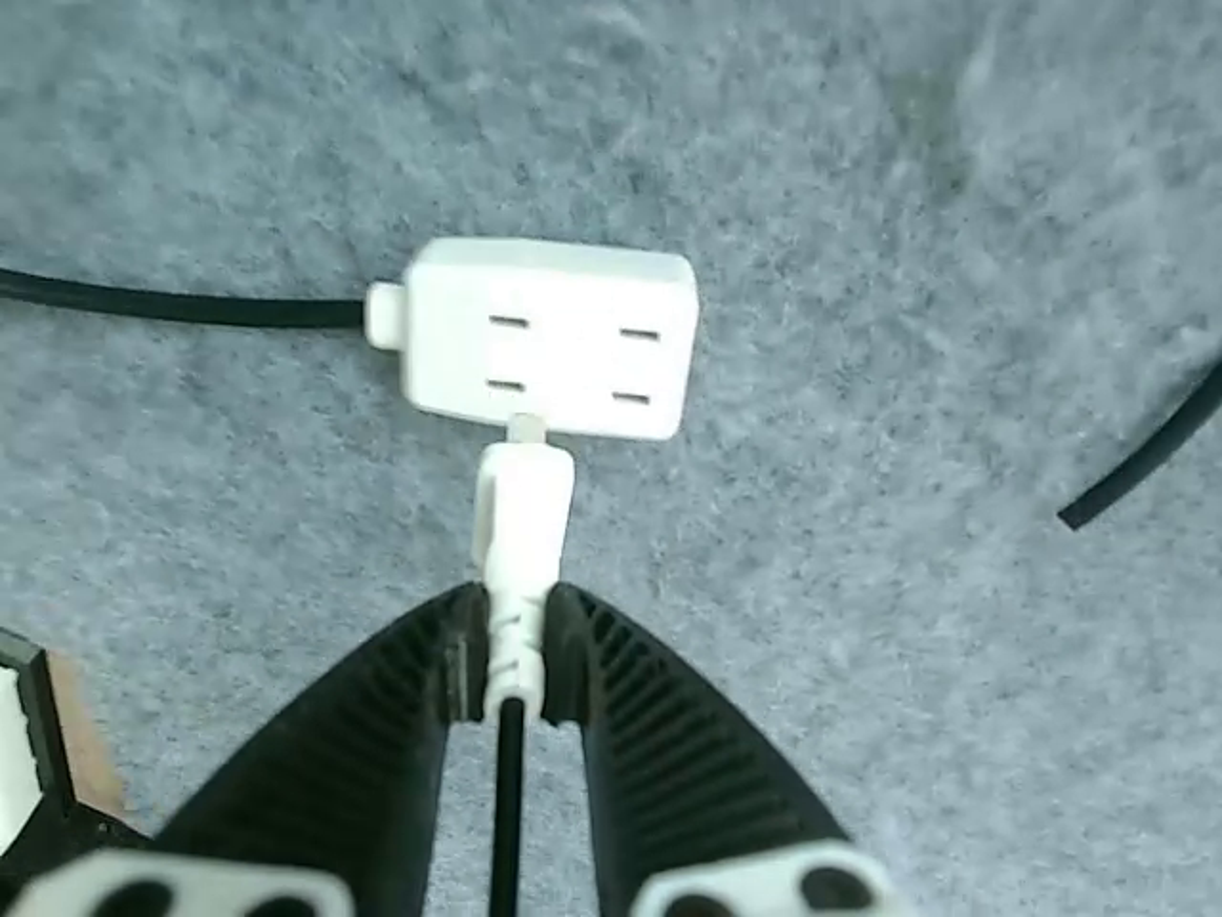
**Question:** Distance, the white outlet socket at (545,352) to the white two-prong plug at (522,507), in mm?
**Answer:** about 40 mm

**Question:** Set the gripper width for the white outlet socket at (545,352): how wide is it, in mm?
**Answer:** about 32 mm

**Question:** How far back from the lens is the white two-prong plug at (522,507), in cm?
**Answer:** about 13 cm

